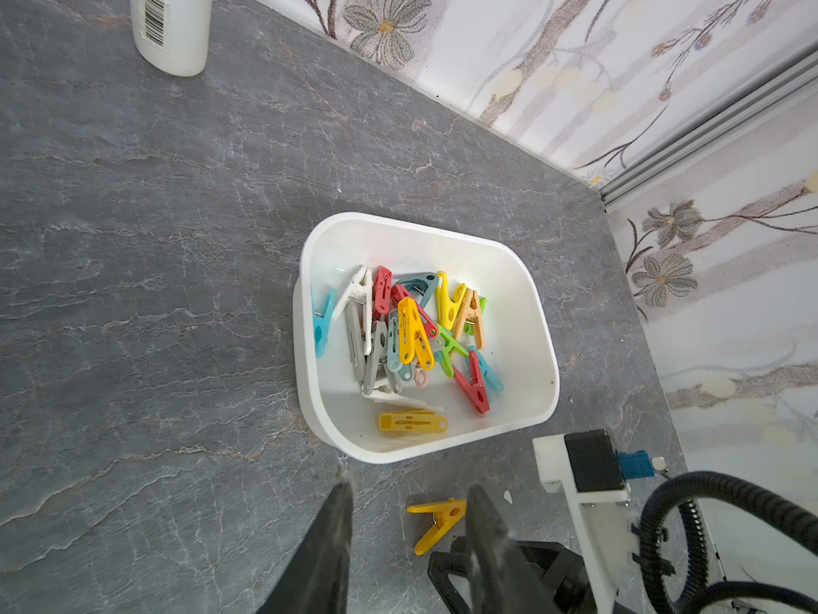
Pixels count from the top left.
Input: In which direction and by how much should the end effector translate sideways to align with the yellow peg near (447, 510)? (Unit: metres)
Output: 0.033 m to the right
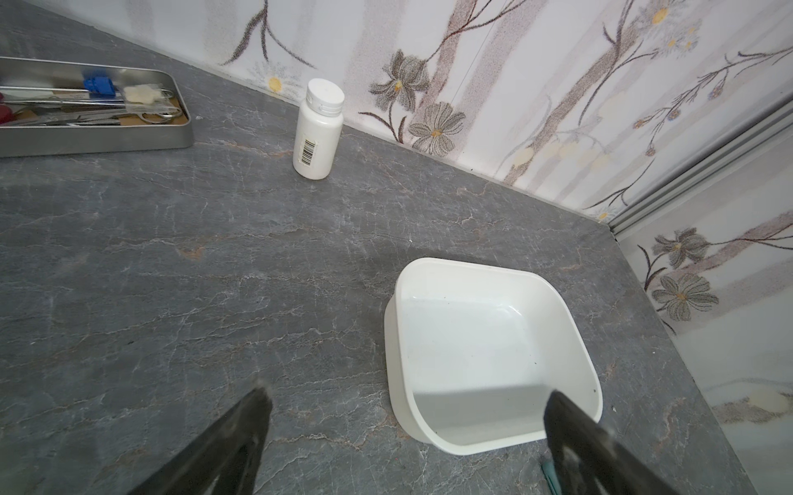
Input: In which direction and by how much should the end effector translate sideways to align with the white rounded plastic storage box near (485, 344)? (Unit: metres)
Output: 0.104 m to the right
